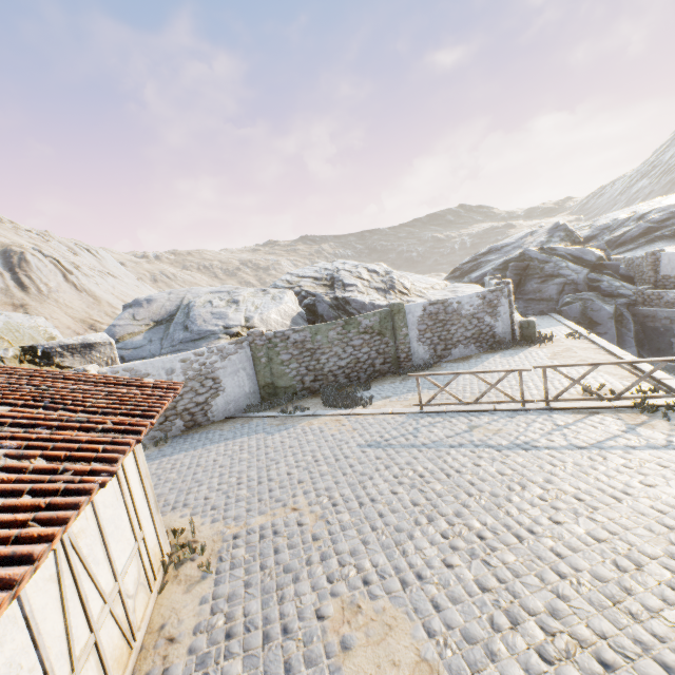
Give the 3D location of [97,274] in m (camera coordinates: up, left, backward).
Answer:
(7.57, 28.93, -40.69)

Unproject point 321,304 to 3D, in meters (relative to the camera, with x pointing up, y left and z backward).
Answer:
(1.78, 0.87, -18.06)

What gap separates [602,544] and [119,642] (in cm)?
674

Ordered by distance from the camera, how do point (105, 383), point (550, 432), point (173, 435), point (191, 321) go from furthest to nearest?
point (191, 321) > point (173, 435) > point (550, 432) > point (105, 383)

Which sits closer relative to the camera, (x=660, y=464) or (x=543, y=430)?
(x=660, y=464)

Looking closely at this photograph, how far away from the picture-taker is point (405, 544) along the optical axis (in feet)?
18.4

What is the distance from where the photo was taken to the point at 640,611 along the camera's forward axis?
4.00 metres

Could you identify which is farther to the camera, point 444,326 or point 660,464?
point 444,326

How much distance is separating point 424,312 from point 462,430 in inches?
296

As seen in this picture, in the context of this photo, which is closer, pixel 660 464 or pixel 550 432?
pixel 660 464

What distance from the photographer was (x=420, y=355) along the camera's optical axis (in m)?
15.8

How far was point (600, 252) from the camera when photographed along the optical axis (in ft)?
79.4

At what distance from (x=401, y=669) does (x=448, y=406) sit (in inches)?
298

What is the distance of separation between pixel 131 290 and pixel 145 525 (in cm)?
4784

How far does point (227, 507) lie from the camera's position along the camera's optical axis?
7531 millimetres

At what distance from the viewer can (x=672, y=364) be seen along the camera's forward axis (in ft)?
60.3

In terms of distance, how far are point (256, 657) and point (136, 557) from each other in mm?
2336

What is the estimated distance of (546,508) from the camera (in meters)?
5.84

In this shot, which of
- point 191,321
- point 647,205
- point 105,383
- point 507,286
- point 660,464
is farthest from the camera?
point 647,205

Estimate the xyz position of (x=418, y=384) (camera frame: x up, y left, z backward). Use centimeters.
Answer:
(-149, -256, -1071)

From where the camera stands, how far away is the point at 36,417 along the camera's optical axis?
391 cm

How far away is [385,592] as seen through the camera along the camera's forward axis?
4828 mm

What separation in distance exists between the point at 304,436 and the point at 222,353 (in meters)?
5.17
